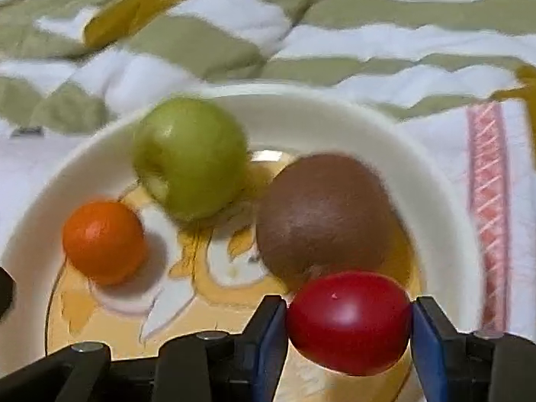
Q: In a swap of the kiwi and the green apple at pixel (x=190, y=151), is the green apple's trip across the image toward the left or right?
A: right
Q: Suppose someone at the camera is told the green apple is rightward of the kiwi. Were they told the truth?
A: no
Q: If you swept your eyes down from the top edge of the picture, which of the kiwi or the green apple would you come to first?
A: the green apple
